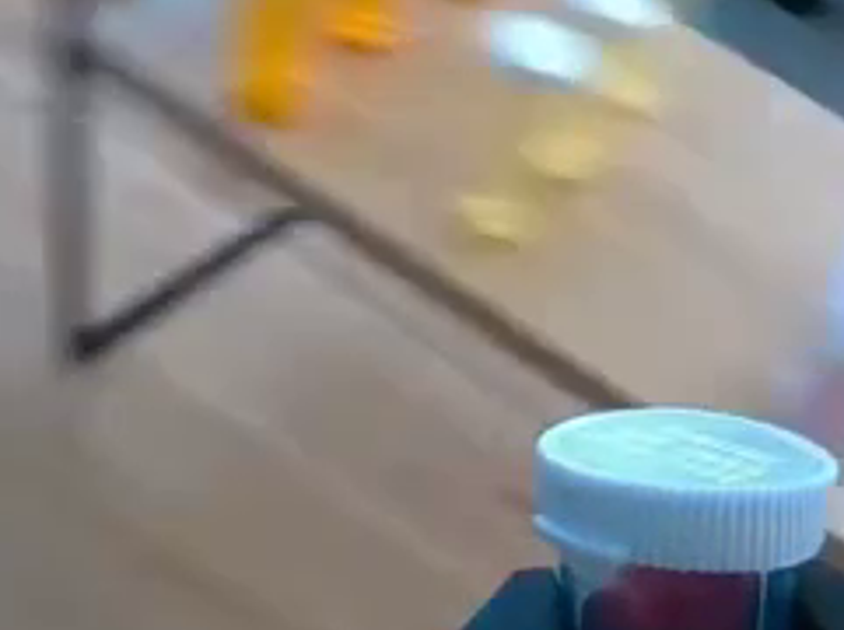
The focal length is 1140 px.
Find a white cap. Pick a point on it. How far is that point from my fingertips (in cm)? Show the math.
Where the fingertips would meet: pixel (679, 612), depth ≈ 10.9 cm
White cap: pixel (681, 488), depth ≈ 9.1 cm
Ahead = object depth − fingertip depth = 9.1 − 10.9 = -1.8 cm
Right of the fingertips ≈ -0.2 cm
Down from the fingertips ≈ -1.3 cm
Total distance = √(ahead² + right² + down²) = √((-1.8)² + (-0.2)² + (-1.3)²) = 2.2 cm
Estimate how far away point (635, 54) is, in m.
0.374
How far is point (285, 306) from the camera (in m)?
0.487
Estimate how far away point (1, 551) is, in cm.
37.8
